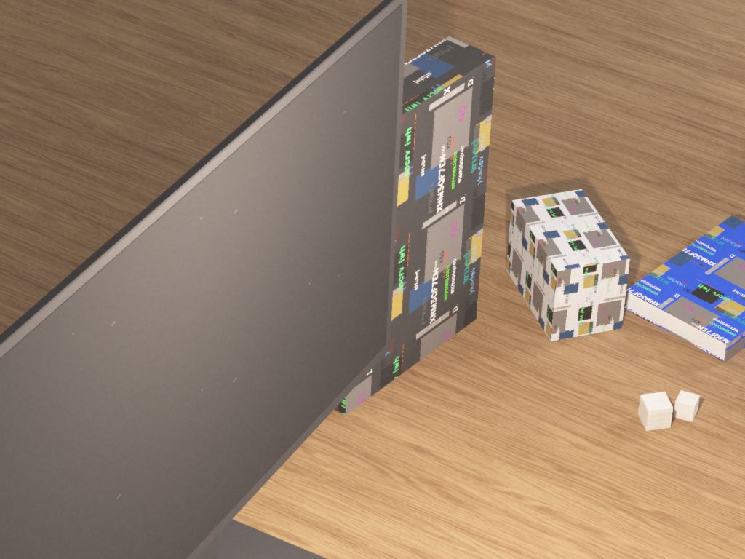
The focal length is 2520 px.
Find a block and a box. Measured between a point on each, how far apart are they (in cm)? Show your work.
Block: pixel (655, 410), depth ≈ 223.1 cm
Box: pixel (567, 264), depth ≈ 230.0 cm
Difference across the image ≈ 14.9 cm
Depth difference = 230.0 - 223.1 = 6.9 cm
Straight-line distance = sqrt(difference across the image^2 + depth difference^2) = sqrt(14.9^2 + 6.9^2) = 16.4 cm
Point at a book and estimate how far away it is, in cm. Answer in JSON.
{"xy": [700, 292], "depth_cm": 237.6}
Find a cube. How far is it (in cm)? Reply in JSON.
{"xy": [686, 405], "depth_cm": 224.7}
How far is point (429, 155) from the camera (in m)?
2.17
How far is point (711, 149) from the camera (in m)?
2.61
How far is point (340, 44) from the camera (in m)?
1.90
